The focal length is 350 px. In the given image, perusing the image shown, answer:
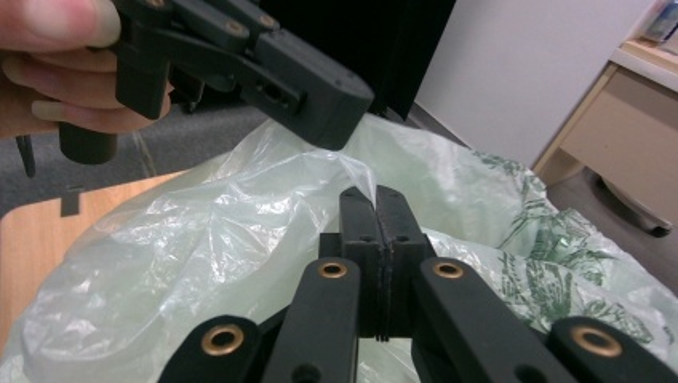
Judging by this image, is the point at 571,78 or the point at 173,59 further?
the point at 571,78

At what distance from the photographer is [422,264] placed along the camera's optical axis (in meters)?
0.072

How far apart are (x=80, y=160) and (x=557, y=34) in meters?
1.544

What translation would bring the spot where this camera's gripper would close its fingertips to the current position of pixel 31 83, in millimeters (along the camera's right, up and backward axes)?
(-126, 48, -20)

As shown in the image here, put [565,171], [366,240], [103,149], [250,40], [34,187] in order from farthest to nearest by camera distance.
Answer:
[565,171] → [34,187] → [103,149] → [250,40] → [366,240]

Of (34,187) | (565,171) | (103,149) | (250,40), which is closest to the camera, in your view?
(250,40)

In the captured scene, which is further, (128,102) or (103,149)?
(103,149)

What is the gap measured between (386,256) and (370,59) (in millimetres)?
1666

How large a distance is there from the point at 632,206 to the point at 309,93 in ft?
6.813

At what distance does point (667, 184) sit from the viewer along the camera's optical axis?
1150mm

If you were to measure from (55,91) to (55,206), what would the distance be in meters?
0.432

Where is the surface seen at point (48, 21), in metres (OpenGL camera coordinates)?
(-0.075, 0.044, -0.089)

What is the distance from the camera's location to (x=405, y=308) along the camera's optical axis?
80mm

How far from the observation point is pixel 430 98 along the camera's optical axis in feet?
6.056

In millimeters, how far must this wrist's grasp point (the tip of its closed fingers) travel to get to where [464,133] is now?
1773

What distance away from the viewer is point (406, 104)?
1.650m

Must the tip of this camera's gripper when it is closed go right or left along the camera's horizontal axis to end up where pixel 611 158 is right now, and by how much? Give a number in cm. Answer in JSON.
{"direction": "right", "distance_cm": 99.8}

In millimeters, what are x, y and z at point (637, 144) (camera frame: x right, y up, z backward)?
(1034, 161, -1192)

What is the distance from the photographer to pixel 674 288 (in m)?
1.370

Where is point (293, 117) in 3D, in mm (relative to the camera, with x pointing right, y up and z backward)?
(-14, 23, -108)

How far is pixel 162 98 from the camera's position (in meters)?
0.122

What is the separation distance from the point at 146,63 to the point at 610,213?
2.072 m

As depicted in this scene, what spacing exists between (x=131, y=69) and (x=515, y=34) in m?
1.602

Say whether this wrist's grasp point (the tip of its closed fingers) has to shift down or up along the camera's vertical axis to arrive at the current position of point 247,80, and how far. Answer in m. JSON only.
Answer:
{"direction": "up", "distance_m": 0.040}

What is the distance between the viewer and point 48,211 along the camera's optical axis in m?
0.457

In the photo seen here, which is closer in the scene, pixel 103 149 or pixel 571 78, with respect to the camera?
pixel 103 149

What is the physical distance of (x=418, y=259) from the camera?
80mm
